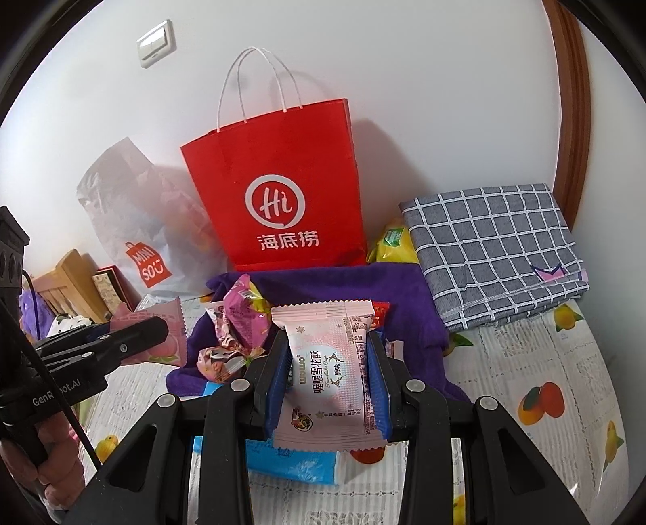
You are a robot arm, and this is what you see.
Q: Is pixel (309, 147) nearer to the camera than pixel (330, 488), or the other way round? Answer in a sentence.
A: Out of pixel (330, 488) and pixel (309, 147), closest to the camera is pixel (330, 488).
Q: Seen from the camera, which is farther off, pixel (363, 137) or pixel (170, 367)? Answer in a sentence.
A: Between pixel (170, 367) and pixel (363, 137), the one that lies farther from the camera is pixel (363, 137).
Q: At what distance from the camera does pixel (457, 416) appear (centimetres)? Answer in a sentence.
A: Seen from the camera, pixel (457, 416) lies at a depth of 6.4 centimeters.
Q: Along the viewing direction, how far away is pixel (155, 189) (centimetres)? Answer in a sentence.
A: The distance between the camera and pixel (155, 189) comes out to 30.7 centimeters.
